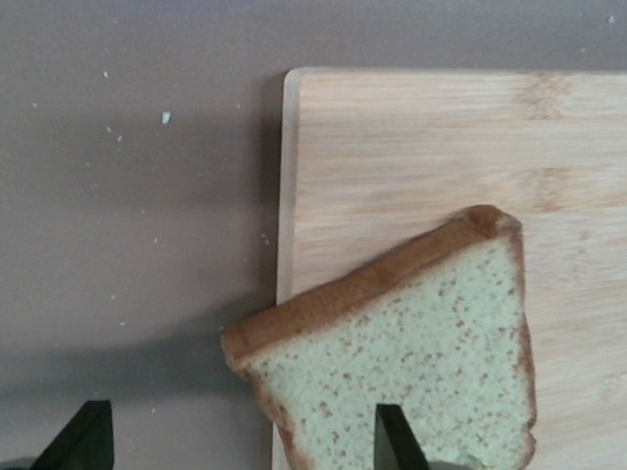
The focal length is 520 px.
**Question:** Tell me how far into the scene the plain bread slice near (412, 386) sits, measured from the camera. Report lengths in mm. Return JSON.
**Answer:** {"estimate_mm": 203}

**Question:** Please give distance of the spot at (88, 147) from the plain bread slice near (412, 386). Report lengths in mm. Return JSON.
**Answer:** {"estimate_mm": 147}

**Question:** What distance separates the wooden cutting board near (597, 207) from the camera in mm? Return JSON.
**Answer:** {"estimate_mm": 226}

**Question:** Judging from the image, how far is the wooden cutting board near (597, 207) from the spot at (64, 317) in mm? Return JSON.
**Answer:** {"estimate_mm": 218}

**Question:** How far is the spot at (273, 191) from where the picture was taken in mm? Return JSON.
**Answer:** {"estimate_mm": 188}

